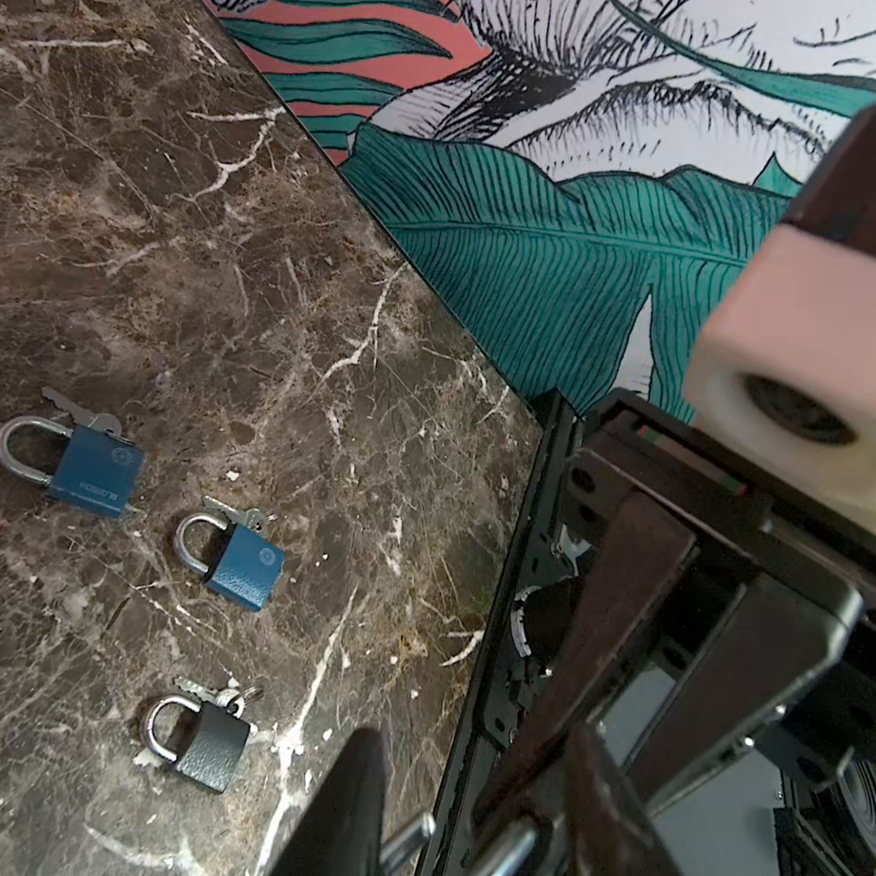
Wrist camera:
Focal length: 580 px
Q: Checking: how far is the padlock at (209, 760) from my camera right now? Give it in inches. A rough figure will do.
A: It's 11 in away.
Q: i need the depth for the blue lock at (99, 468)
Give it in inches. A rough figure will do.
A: Roughly 12 in.
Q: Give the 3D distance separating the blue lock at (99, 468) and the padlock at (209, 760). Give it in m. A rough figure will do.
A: 0.15 m
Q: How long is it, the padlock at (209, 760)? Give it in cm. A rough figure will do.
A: 5 cm end to end.
